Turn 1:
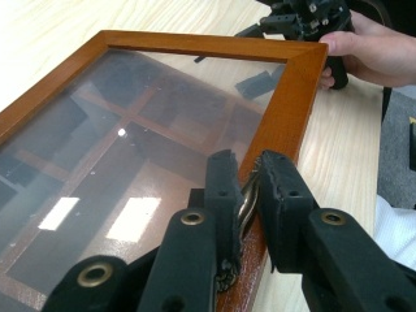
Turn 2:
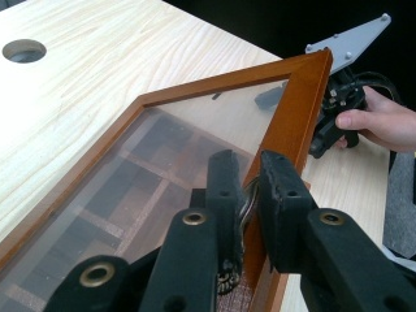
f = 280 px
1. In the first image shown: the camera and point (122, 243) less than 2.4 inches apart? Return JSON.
{"value": false}
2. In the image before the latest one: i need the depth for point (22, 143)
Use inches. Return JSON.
{"value_in": 8.0}
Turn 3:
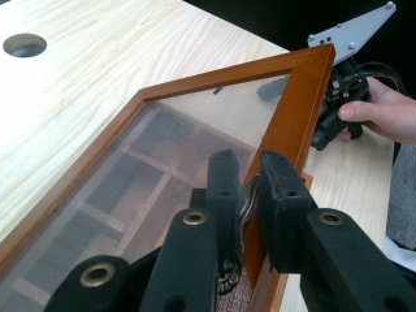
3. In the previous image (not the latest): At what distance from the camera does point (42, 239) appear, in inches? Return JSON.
{"value_in": 9.0}
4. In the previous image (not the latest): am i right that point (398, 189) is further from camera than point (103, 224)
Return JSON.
{"value": true}
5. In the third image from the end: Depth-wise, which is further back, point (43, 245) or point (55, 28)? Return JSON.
{"value": "point (55, 28)"}
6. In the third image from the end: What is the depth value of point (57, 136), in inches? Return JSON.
{"value_in": 8.0}
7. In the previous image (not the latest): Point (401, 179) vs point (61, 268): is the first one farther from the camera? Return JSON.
{"value": true}
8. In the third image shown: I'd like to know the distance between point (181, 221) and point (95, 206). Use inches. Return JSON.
{"value_in": 7.5}
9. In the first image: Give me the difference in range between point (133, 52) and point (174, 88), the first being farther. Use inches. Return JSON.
{"value_in": 1.6}
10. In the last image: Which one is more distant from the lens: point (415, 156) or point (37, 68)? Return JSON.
{"value": "point (415, 156)"}
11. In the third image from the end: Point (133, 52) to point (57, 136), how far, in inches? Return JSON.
{"value_in": 4.2}
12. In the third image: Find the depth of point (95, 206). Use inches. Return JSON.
{"value_in": 9.4}
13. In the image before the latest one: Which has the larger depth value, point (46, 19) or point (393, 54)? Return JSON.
{"value": "point (393, 54)"}
